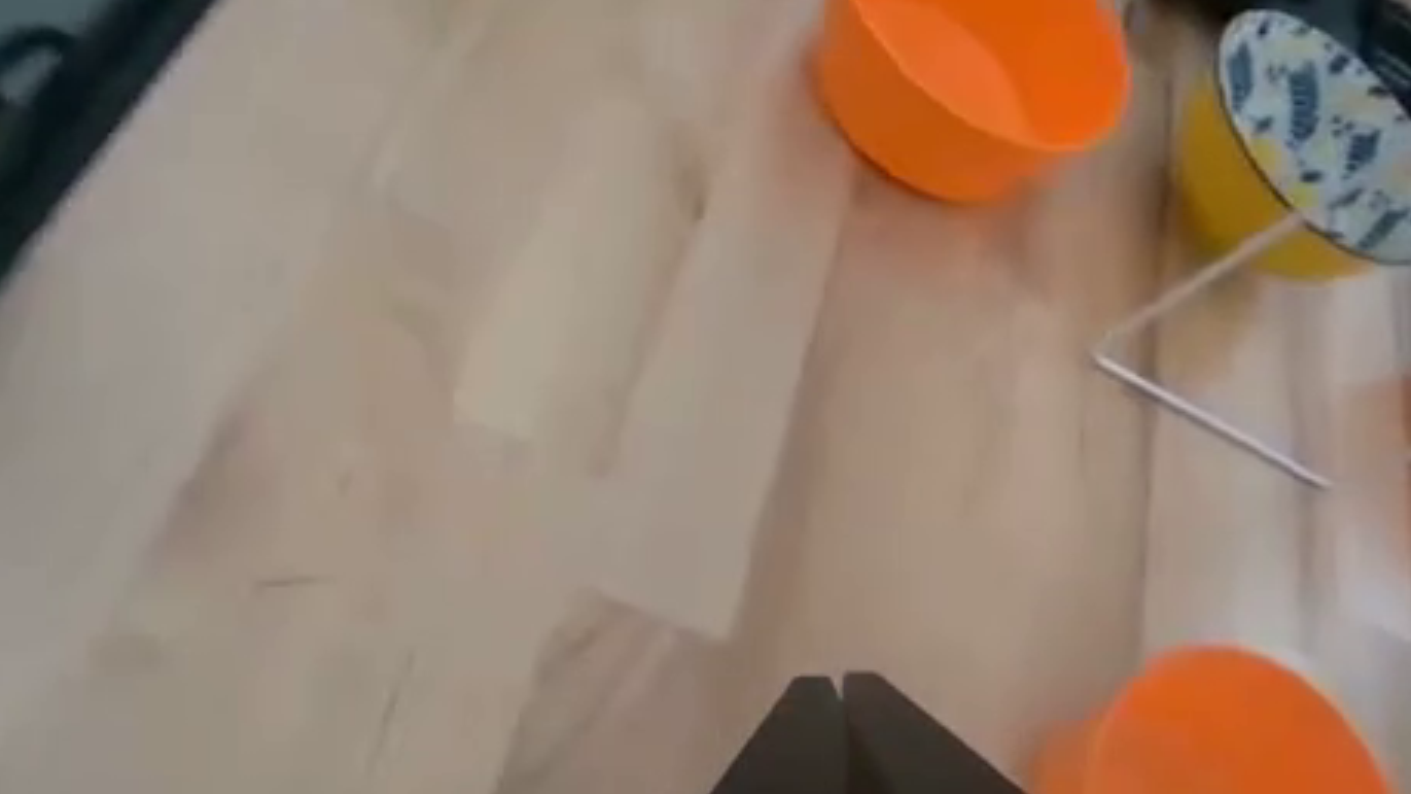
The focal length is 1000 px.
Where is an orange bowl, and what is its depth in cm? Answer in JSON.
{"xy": [974, 75], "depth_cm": 39.4}
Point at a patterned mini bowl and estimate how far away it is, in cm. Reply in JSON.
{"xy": [1295, 112], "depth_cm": 43.0}
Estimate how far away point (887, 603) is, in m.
0.297
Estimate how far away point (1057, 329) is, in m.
0.368
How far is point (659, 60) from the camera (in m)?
0.337
